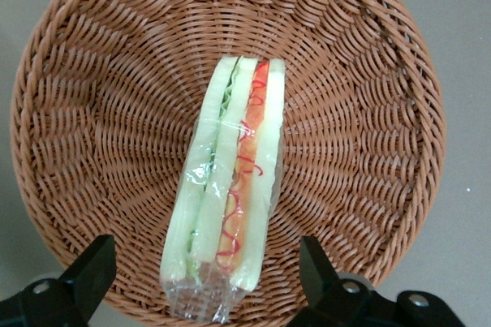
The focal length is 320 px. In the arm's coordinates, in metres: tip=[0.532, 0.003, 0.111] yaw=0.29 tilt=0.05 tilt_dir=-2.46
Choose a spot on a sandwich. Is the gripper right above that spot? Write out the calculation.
Sandwich: pixel (227, 184)
Where the gripper would land: (210, 240)
Offset right in the image ~ 0.009 m
Offset up in the image ~ 0.028 m
Image right, in the arm's axes = (cos(yaw), sin(yaw)) = (cos(0.29), sin(0.29)) = (0.958, 0.286)
Image up, in the arm's axes = (-sin(yaw), cos(yaw)) = (-0.286, 0.958)
Move = offset right * image right + offset up * image up = 0.009 * (0.958, 0.286) + 0.028 * (-0.286, 0.958) = (0.001, 0.029) m
New position = tip + move = (0.532, 0.003) + (0.001, 0.029) = (0.533, 0.032) m
Length of the move = sqrt(0.001**2 + 0.029**2) = 0.029 m
Lined up (within 0.02 m)? 0.029 >= 0.02, so no
